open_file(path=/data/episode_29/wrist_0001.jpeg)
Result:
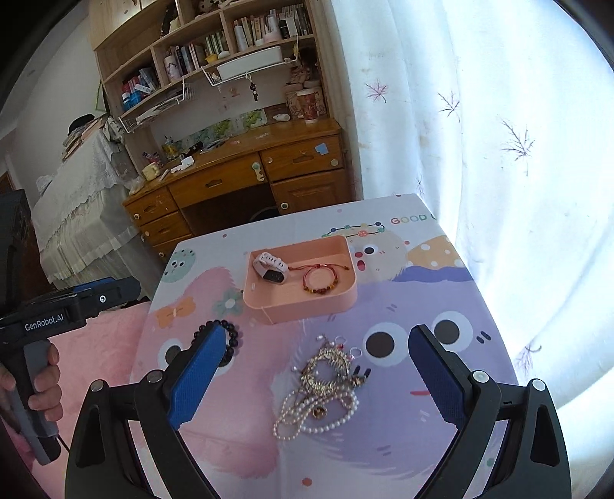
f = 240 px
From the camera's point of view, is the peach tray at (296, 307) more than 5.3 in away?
Yes.
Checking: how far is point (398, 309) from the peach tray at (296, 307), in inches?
The straight-line distance between point (398, 309) and the peach tray at (296, 307) is 6.1 in.
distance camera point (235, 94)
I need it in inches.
The range from the camera to point (235, 94) is 43.2 in.
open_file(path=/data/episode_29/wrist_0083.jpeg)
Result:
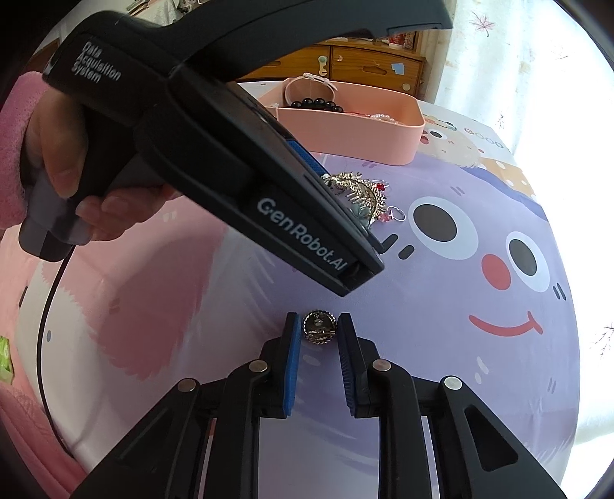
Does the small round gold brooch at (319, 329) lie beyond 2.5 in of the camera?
Yes.
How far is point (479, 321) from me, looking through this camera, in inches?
The depth of point (479, 321) is 5.2 in.
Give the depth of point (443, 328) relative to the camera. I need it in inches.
From where the picture was taken, point (443, 328) is about 5.1 in away.
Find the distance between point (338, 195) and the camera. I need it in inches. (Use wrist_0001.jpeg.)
The z-distance from the camera to point (338, 195) is 41.9 in.
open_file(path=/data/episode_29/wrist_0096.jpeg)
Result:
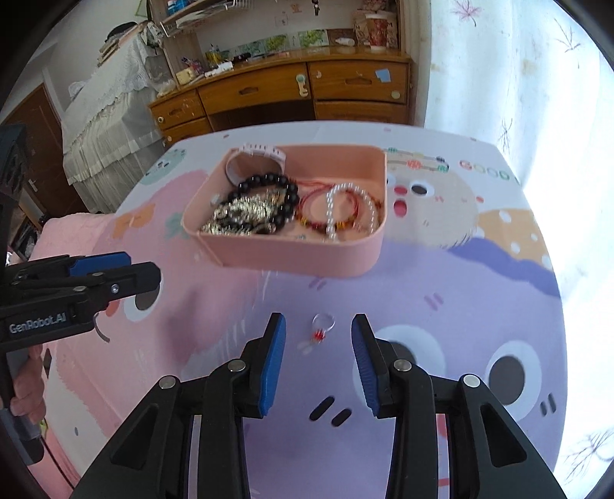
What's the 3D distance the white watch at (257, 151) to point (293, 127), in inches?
Between the white watch at (257, 151) and point (293, 127), the distance is 7.2 in.
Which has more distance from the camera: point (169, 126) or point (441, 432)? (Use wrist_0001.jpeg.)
Of the two, point (441, 432) and point (169, 126), the farther is point (169, 126).
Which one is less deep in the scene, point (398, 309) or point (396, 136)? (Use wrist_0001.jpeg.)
In the depth comparison of point (398, 309) and point (396, 136), the closer one is point (398, 309).
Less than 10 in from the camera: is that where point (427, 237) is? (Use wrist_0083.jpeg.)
Yes.
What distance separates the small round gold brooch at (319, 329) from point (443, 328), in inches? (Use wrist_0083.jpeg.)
From the small round gold brooch at (319, 329) to point (443, 328) it is 3.1 in.
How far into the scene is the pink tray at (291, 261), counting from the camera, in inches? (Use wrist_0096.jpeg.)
The pink tray at (291, 261) appears at a camera distance of 7.2 in.
